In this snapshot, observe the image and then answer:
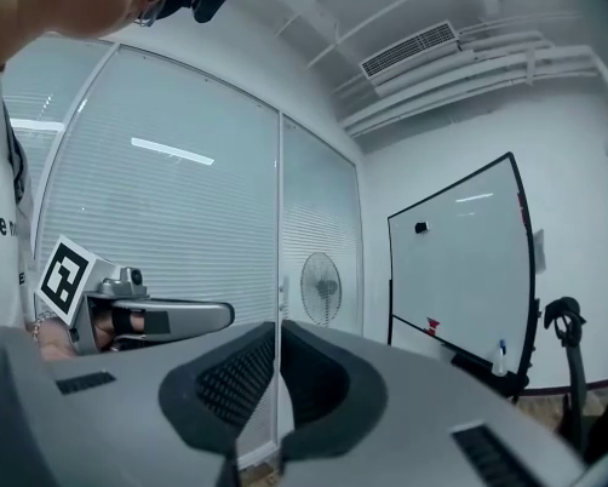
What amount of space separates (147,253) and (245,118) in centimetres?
89.0

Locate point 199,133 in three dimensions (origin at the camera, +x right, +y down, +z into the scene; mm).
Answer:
(-485, -521, 682)

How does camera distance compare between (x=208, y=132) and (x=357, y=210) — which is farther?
(x=357, y=210)

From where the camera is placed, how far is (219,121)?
0.76 m

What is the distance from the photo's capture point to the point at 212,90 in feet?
2.35

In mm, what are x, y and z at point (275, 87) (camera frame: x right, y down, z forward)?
(-176, -1152, 1066)

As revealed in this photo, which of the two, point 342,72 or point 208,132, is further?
point 342,72

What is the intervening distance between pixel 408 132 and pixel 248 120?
5.982 ft

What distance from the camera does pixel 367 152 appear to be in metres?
2.10

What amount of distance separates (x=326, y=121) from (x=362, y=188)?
802 mm

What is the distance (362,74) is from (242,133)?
64.24 inches

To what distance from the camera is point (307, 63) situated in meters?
1.43

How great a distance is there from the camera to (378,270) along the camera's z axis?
1.91 metres

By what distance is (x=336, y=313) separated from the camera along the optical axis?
1.38 m

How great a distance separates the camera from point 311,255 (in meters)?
1.21

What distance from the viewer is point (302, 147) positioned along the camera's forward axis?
1234mm

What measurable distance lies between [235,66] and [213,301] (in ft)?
4.62

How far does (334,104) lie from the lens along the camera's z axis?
67.71 inches

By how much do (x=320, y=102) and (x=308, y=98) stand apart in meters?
0.21

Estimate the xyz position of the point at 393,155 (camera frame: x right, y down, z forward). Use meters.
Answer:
(1.043, -0.980, 1.881)

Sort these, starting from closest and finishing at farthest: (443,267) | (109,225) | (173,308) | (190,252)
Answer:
(173,308) → (109,225) → (190,252) → (443,267)

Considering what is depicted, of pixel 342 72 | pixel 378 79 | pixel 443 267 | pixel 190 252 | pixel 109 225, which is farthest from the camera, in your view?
pixel 342 72

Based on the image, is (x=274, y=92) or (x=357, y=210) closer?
(x=274, y=92)
